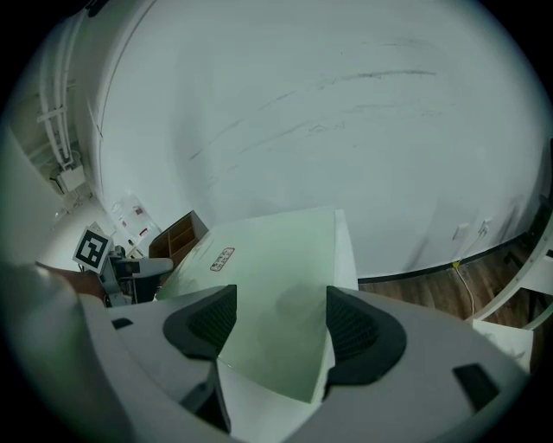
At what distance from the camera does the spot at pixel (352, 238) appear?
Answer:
Depth: 0.564 meters.
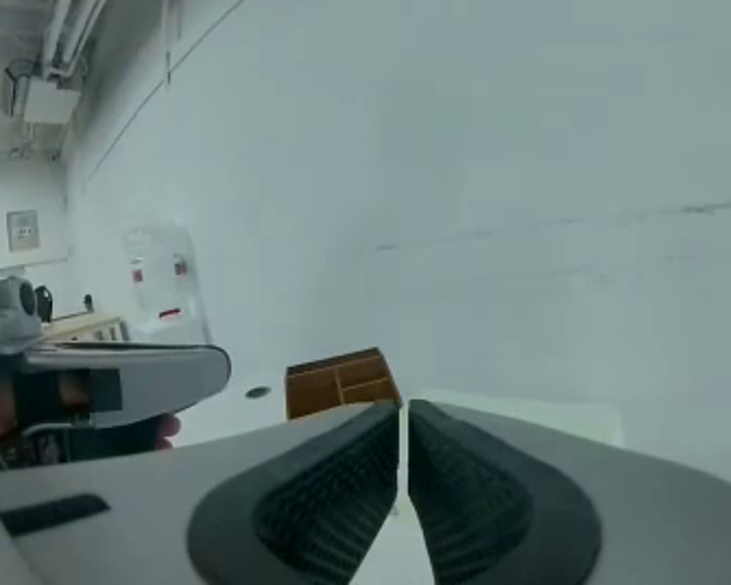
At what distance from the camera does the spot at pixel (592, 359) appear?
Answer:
Depth: 0.639 meters.
